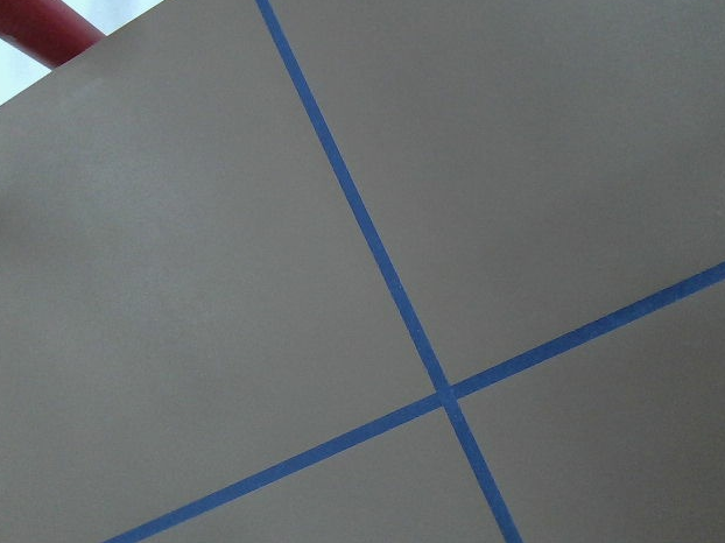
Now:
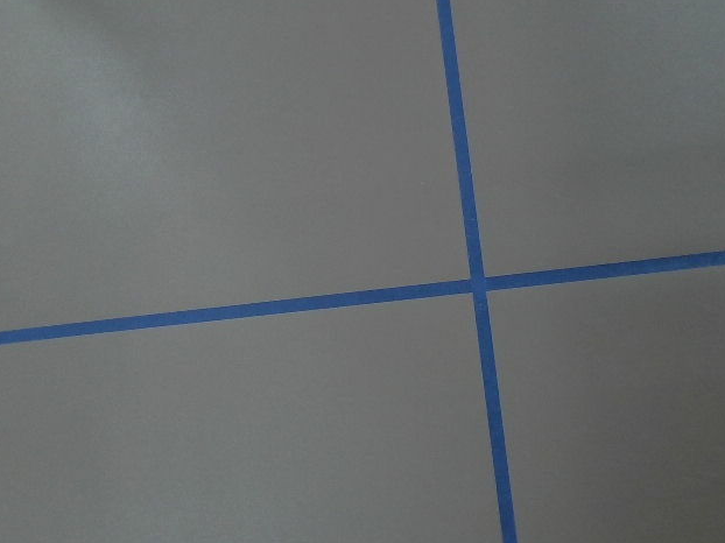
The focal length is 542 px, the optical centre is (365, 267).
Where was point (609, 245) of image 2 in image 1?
[564, 312]
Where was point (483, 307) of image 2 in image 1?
[458, 418]
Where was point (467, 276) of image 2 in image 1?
[433, 390]
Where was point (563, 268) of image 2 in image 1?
[526, 351]
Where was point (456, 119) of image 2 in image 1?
[370, 237]
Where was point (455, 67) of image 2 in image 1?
[352, 189]
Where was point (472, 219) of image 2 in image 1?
[418, 330]
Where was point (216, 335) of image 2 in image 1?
[207, 528]
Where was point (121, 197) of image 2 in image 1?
[88, 415]
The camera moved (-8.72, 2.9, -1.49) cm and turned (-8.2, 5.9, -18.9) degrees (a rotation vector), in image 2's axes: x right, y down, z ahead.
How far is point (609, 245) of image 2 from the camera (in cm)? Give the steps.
Same point in image 1: (564, 312)
Lens distortion: small
With the camera's turn undone = (564, 312) rotated by (8.2, -5.9, 18.9) degrees = (490, 286)
Disparity in x = 490 - 609 = -119 px
Pixels from centre = 490 - 365 = 125 px
Depth = (focal length * move right - pixels from centre * move ahead) / disparity = (542 * (-8.72) - 125 * (-1.49)) / (-119) = (-4726.24 - (-186.25)) / (-119) = -4539.99 / (-119) = 38.2 cm
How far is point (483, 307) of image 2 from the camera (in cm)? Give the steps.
Same point in image 1: (458, 418)
Lens distortion: small
With the camera's turn undone = (458, 418) rotated by (8.2, -5.9, 18.9) degrees = (361, 349)
Disparity in x = 361 - 483 = -122 px
Pixels from centre = 361 - 365 = -4 px
Depth = (focal length * move right - pixels from centre * move ahead) / disparity = (542 * (-8.72) - (-4) * (-1.49)) / (-122) = (-4726.24 - 5.96) / (-122) = -4732.2 / (-122) = 38.8 cm
